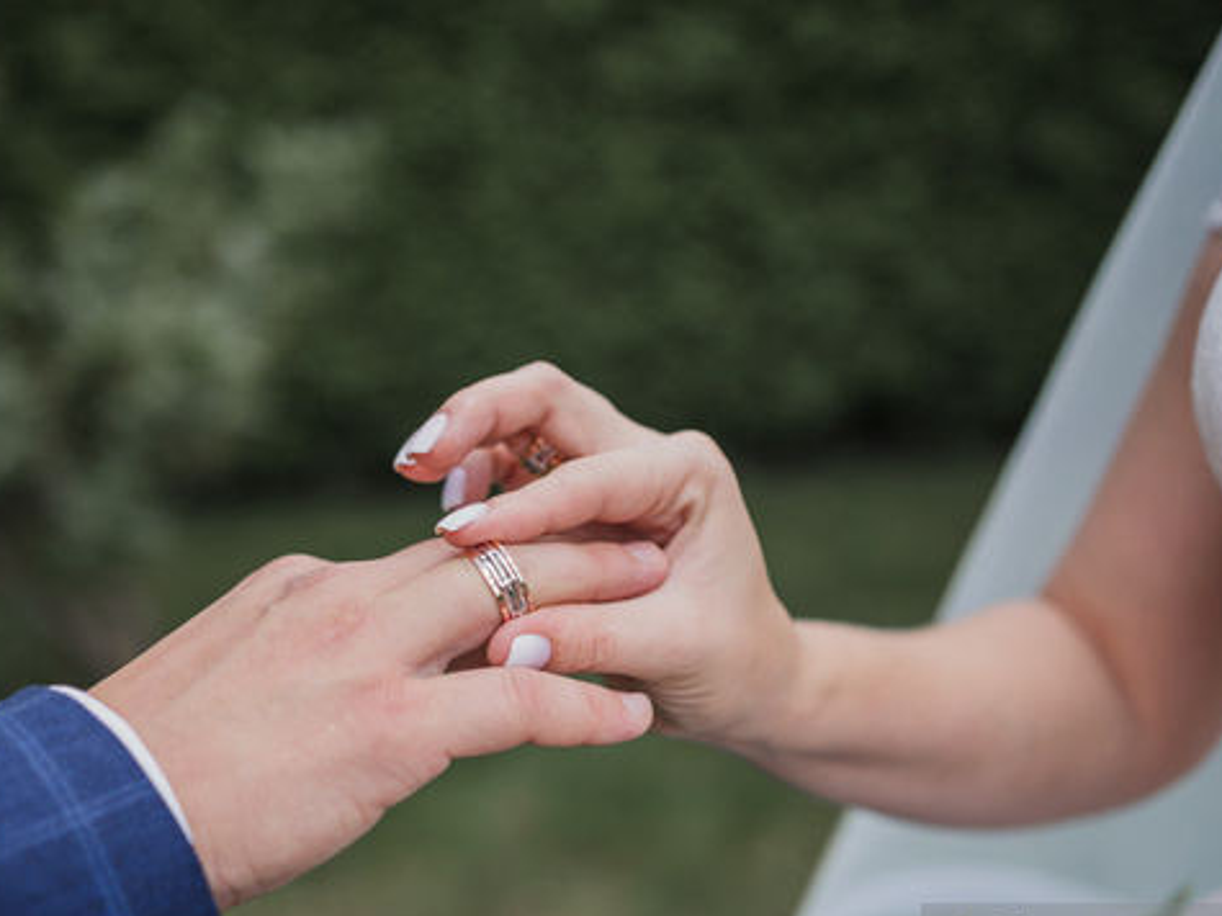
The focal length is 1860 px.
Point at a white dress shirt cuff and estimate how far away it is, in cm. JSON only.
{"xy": [132, 750], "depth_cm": 57.3}
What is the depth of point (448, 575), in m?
0.643
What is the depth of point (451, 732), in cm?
60.9
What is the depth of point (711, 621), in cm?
69.9
